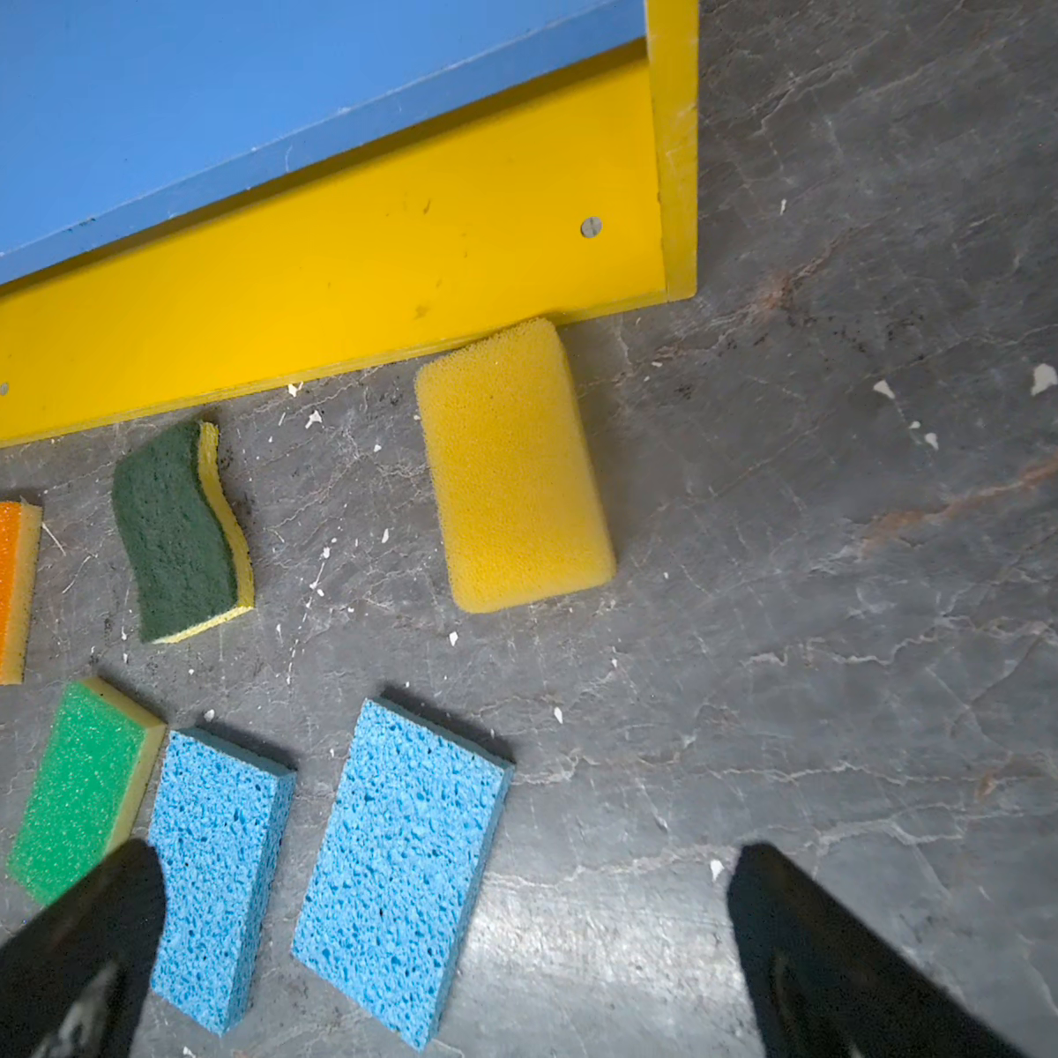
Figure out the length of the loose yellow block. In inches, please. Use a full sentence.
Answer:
Measured end to end, the loose yellow block is approximately 4.4 in.
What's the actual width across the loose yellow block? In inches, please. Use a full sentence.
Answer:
For the loose yellow block, the width is 2.8 in.
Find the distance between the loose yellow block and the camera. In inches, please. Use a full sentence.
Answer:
The scene depth at the loose yellow block is 10.2 in.
